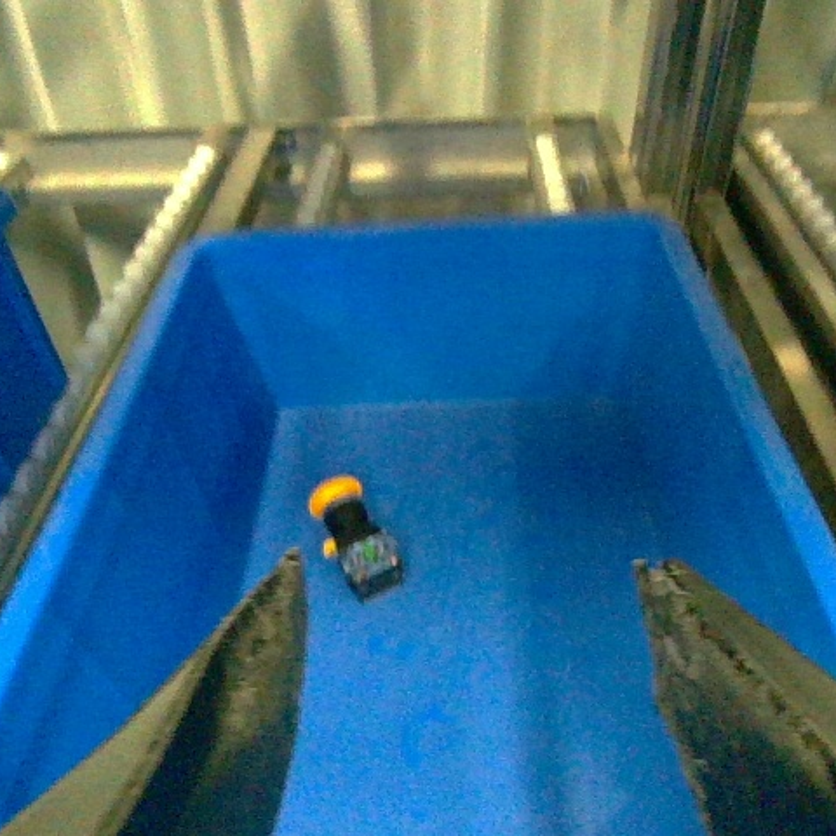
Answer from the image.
Operator: would 0.15 m of forward travel leave the gripper short of the yellow button at x=347, y=528
A) Yes
B) No
Robot: A) Yes
Operator: Tell me the sideways distance I'd have to cover to line up with the yellow button at x=347, y=528.
A) left by 0.06 m
B) right by 0.06 m
Robot: A) left by 0.06 m
